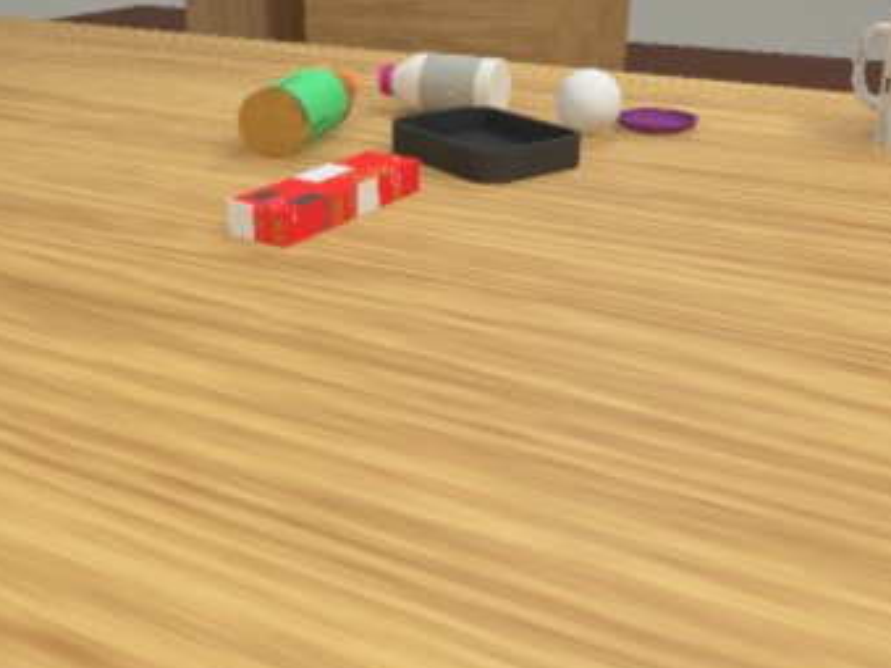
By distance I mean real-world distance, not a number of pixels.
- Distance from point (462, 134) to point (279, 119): 6.6 inches
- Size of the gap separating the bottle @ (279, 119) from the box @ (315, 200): 3.0 inches
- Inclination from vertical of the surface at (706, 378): 90 deg
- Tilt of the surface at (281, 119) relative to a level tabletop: 89 deg
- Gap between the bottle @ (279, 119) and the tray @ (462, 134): 2.2 inches
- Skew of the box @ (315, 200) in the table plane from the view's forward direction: 33 deg
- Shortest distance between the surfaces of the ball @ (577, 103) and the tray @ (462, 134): 1.6 inches
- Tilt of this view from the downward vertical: 65 deg
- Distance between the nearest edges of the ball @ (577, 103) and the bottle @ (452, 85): 2.6 inches
